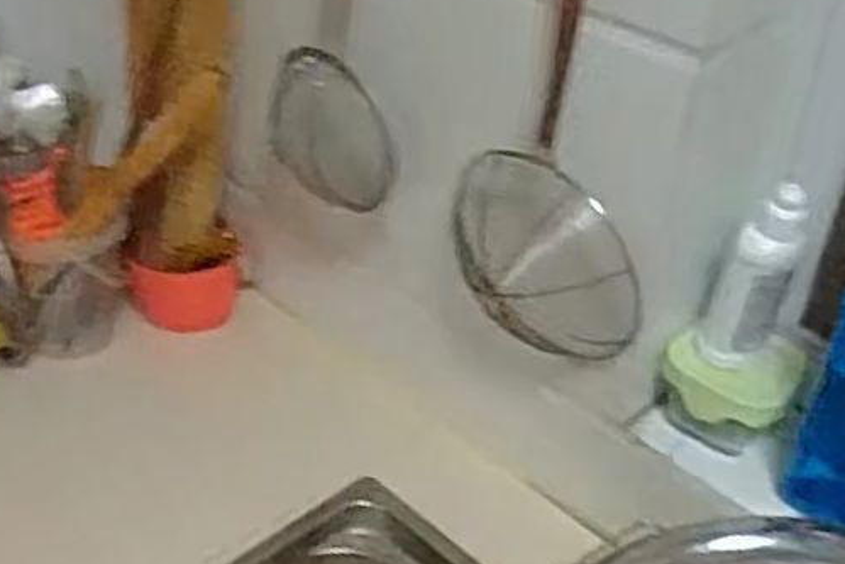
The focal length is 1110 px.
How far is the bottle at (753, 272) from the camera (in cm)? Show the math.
Opposite edges: (794, 182), (723, 363)
True size ≈ 13.3 cm
Size in the image = √((794 - 723)² + (363 - 182)²) = 194 px
Depth = focal length · true size / size in the image = 1110 · 13.3 / 194 = 76.1 cm
